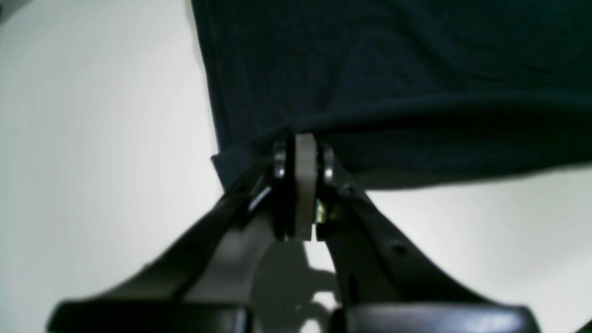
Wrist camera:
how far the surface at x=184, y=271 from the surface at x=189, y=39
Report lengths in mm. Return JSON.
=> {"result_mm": 305}
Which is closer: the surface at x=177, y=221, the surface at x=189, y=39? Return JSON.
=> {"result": "surface at x=177, y=221"}
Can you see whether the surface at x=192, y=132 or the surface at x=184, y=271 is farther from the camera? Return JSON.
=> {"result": "surface at x=192, y=132"}
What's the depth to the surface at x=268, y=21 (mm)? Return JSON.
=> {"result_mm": 278}
